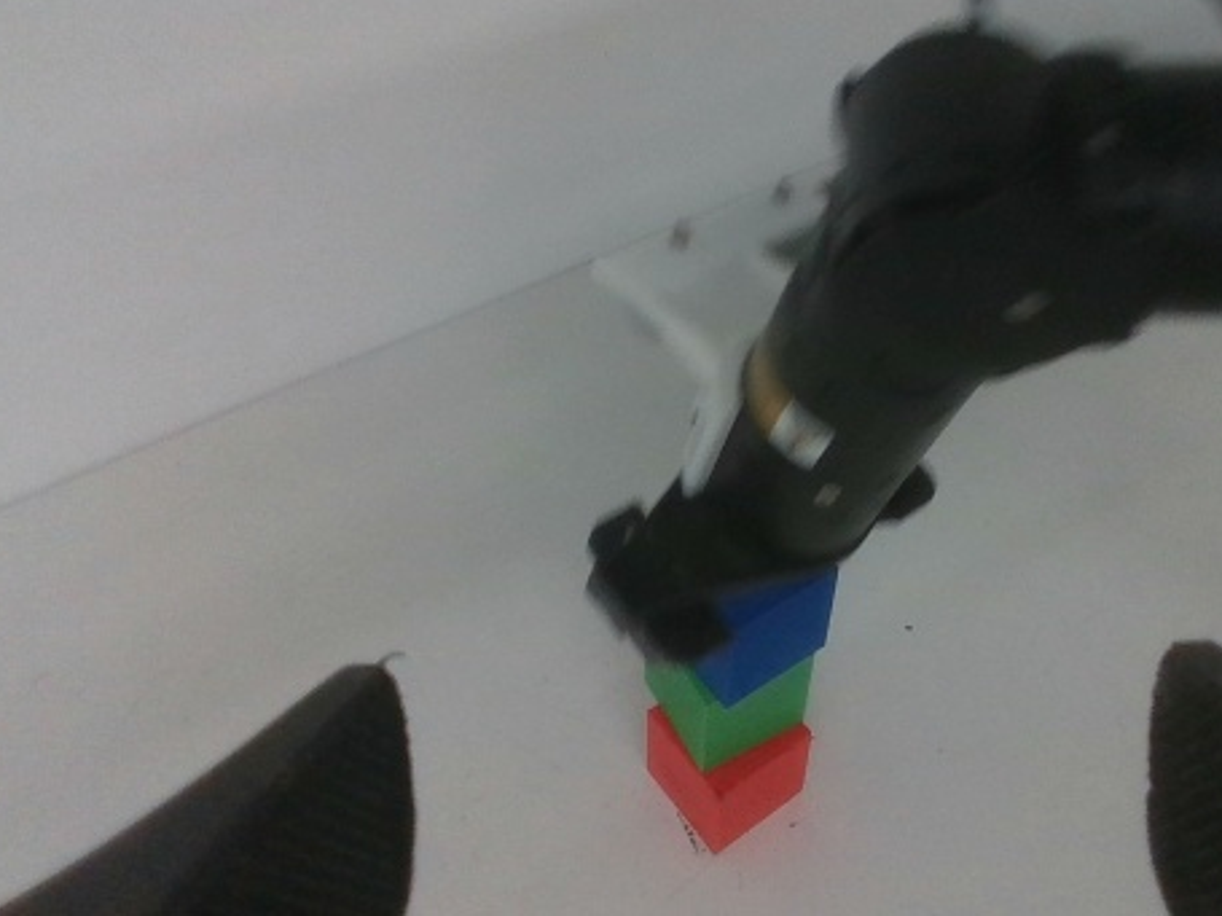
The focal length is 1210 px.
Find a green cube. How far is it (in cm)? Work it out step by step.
Pixel: (718, 729)
Edge pixels: (668, 717), (802, 713)
Size in the image = √((802 - 668)² + (717 - 713)²) = 134 px
True size ≈ 5.6 cm
Distance = focal length × true size / size in the image = 1210 × 5.6 / 134 = 50.6 cm
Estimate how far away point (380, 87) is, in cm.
64.1
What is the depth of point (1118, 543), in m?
0.649
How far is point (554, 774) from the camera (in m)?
0.548
